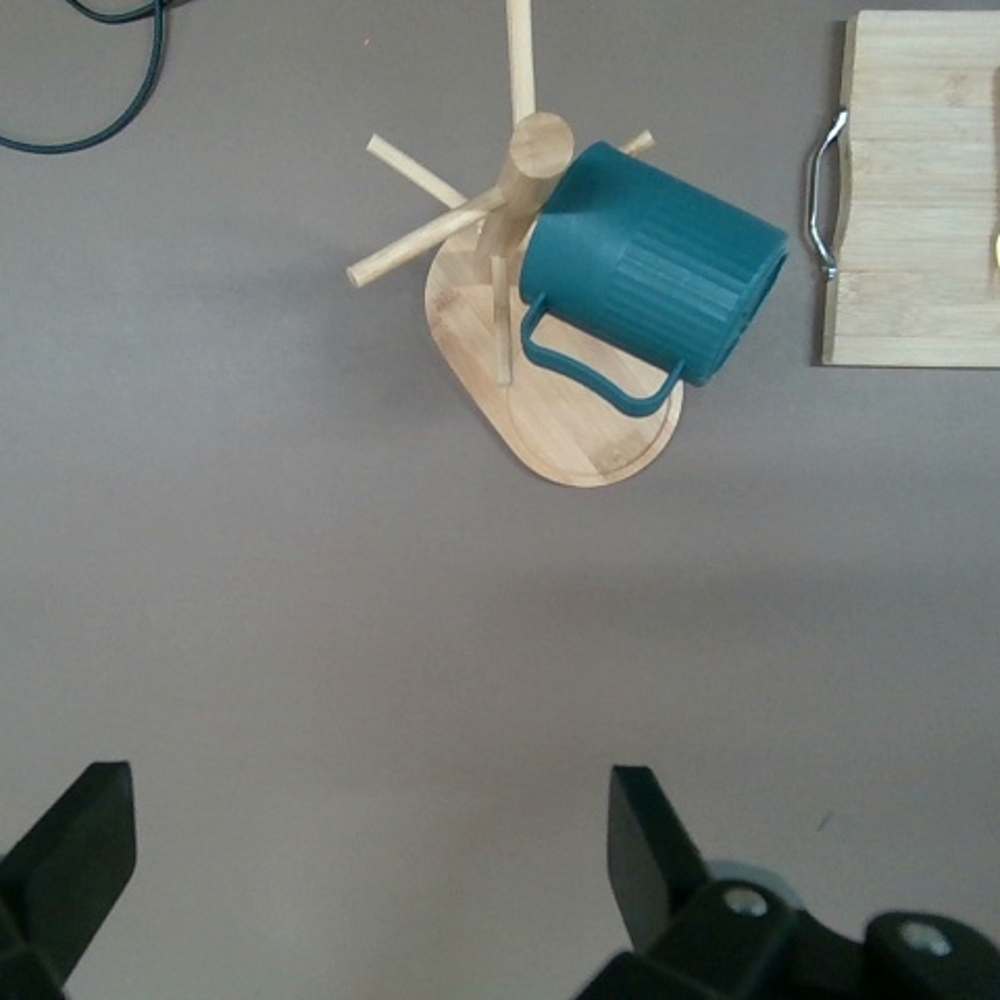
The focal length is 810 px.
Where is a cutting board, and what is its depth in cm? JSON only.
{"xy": [917, 296], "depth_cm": 57.5}
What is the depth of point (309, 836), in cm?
64.8
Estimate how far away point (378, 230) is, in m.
0.588
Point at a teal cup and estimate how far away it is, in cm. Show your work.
Position in the image: (653, 265)
Opposite edges: (534, 232), (739, 341)
Span in the image = √((739 - 534)² + (341 - 232)²) = 232 px
Physical span ≈ 9.9 cm
Depth = focal length × physical span / span in the image = 810 × 9.9 / 232 = 34.6 cm
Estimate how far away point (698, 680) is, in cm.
62.9
